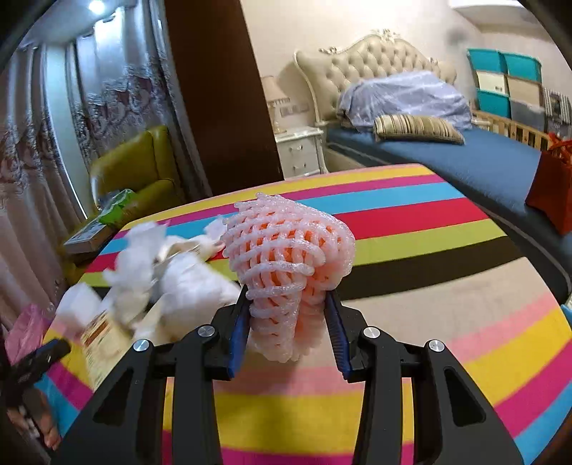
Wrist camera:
Input: Give me the range from the camera to point (235, 240). In millimeters, please.
Output: 101mm
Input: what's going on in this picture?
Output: a black gripper is holding a pale pink foam net above a colourful striped surface in a bedroom, with some crumpled white items off to the left.
Input: Check whether point (162, 363) lies at a greater depth than point (139, 93). (yes/no)
Output: No
Input: In the actual world, point (118, 169) is how far from the bed at pixel (446, 153), in millimeters?
Output: 2057mm
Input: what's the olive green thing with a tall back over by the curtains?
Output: it's an armchair.
Input: Could you estimate how much farther the bed at pixel (446, 153) is from the camera than point (422, 316), in millimeters?
Output: 645mm
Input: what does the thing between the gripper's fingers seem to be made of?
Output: it looks like soft, stretchy foam mesh.
